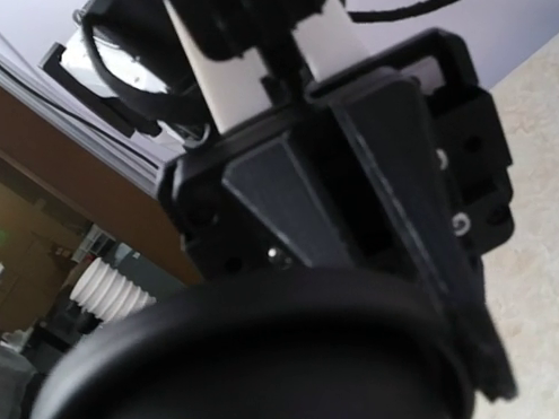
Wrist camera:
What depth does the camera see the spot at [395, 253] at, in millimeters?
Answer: 162 mm
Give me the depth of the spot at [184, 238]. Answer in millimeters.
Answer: 167 mm
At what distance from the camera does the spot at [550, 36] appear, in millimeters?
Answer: 715 mm
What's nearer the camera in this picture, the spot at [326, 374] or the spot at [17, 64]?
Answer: the spot at [326, 374]
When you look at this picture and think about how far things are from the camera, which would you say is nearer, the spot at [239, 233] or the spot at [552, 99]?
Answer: the spot at [239, 233]
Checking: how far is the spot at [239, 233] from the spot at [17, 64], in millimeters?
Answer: 807 mm
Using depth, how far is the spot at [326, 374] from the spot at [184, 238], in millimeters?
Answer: 94 mm
